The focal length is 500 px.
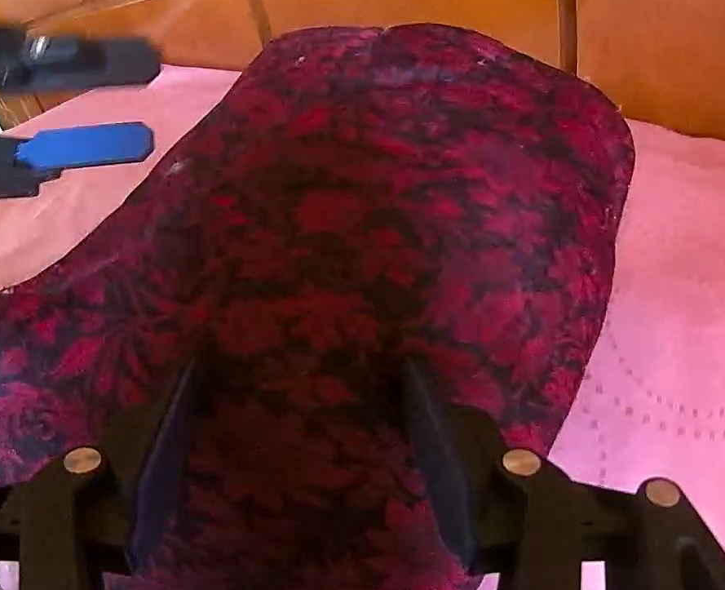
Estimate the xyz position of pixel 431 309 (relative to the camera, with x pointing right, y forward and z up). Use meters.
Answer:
(0.019, 0.139, -0.004)

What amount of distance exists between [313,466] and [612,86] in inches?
18.93

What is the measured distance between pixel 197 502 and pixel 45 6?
968 millimetres

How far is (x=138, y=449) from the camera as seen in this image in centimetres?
8.5

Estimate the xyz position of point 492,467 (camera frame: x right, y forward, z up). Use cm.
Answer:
(2.4, 8.7, -3.2)

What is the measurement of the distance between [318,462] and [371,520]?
0.020 m

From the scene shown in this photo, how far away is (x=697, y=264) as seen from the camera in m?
0.310

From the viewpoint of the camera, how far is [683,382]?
22.9cm

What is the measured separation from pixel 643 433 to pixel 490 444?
16.4 cm

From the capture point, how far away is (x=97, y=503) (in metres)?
0.071

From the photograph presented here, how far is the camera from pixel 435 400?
0.358 ft

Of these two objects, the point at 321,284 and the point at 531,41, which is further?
the point at 531,41

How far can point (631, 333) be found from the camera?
0.263 metres

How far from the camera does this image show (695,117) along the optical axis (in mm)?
407

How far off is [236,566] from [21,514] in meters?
0.063

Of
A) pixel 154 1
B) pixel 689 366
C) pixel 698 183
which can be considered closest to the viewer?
pixel 689 366

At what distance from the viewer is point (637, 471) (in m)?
0.192

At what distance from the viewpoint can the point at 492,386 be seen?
13.7cm

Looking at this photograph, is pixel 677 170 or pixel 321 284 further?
pixel 677 170

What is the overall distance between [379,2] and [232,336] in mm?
485

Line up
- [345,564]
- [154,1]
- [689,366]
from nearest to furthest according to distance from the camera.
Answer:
1. [345,564]
2. [689,366]
3. [154,1]

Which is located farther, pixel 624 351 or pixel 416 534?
pixel 624 351

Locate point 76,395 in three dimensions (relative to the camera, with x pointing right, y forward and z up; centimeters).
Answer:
(-8.0, 12.5, -3.1)
